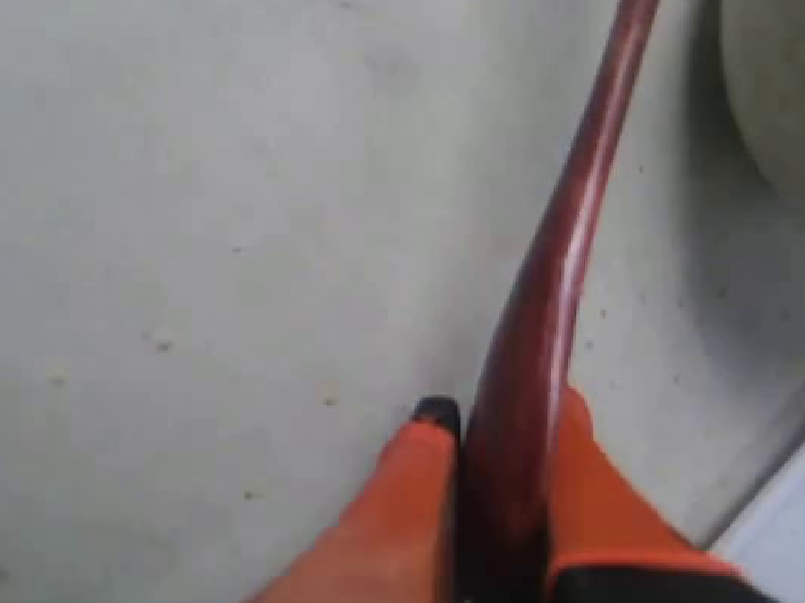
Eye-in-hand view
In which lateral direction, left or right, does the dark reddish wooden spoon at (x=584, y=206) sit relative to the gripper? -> For the dark reddish wooden spoon at (x=584, y=206), it's right.
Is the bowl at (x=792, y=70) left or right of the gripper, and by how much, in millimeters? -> It comes to 55 millimeters right.
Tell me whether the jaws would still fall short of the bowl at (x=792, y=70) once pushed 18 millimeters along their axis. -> yes
